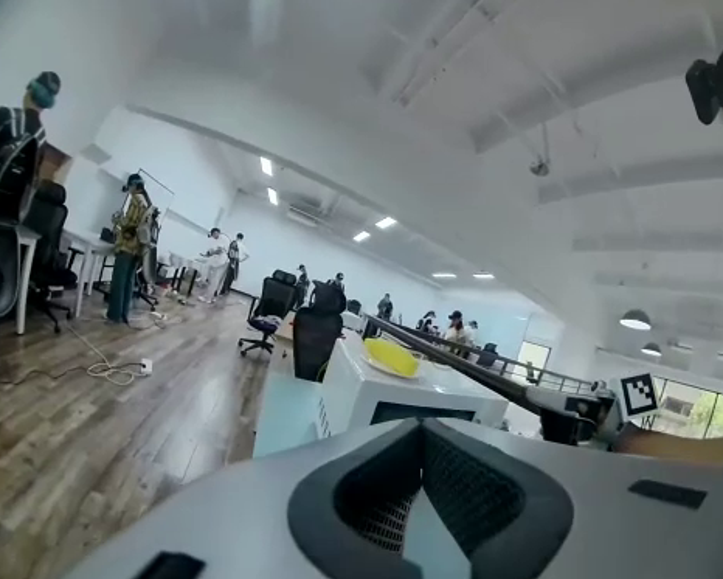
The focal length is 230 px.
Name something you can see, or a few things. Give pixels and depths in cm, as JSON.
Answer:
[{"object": "cob", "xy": [391, 359], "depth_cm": 49.0}]

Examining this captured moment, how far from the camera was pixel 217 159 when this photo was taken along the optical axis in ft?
14.209

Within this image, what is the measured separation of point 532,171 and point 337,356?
2.363 meters

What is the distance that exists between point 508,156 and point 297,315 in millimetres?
3190

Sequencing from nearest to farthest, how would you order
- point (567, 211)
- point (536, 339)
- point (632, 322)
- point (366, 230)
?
point (632, 322), point (567, 211), point (536, 339), point (366, 230)

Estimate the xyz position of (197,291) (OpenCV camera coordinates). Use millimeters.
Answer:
(-3303, -8, 4479)

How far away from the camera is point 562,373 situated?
3487mm

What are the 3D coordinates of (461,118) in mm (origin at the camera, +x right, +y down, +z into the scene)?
(1096, -2107, 2338)

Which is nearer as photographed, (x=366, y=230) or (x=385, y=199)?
(x=385, y=199)

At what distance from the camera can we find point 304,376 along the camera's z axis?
110.4 cm

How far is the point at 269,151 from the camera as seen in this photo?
80.99 inches

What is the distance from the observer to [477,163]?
2709 millimetres

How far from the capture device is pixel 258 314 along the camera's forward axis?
3178 mm

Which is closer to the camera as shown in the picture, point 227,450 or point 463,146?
point 227,450

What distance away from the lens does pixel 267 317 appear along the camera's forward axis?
10.025 ft

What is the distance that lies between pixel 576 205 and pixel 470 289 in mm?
2730

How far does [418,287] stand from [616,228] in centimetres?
413.1

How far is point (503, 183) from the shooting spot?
2.882m
